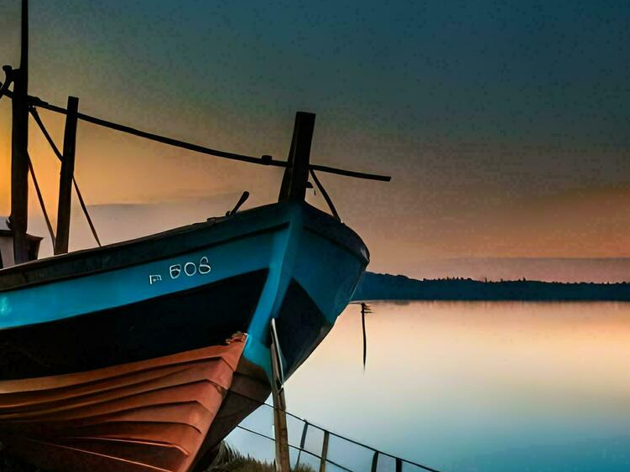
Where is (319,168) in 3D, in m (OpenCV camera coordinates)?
(0.04, -0.74, 9.30)

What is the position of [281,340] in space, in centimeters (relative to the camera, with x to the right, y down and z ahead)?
(-35, 109, 874)

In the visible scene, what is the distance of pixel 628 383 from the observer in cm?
5587

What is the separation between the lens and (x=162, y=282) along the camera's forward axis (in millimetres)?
8341

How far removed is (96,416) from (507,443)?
29103mm

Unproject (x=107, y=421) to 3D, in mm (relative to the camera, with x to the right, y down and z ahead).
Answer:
(-2245, 2008, 9029)

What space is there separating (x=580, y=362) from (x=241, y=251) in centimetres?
6843

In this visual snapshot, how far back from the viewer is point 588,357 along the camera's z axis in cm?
7676

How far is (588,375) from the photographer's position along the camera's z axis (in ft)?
200

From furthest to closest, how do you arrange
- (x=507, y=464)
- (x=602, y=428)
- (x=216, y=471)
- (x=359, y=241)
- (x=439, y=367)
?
(x=439, y=367), (x=602, y=428), (x=507, y=464), (x=216, y=471), (x=359, y=241)

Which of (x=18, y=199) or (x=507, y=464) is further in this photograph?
(x=507, y=464)

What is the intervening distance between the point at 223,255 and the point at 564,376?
56.7m

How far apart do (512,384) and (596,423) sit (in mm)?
13907

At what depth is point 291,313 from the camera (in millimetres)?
8713

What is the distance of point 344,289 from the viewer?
10206 millimetres

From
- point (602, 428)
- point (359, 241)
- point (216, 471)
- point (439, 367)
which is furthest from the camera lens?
point (439, 367)

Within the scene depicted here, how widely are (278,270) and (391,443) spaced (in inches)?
1057

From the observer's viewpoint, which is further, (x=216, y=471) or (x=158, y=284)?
(x=216, y=471)

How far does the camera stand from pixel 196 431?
8531 mm

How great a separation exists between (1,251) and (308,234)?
5.90m

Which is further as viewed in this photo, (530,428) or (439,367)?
(439,367)

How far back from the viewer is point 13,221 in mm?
12030

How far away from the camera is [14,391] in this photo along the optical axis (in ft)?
30.2
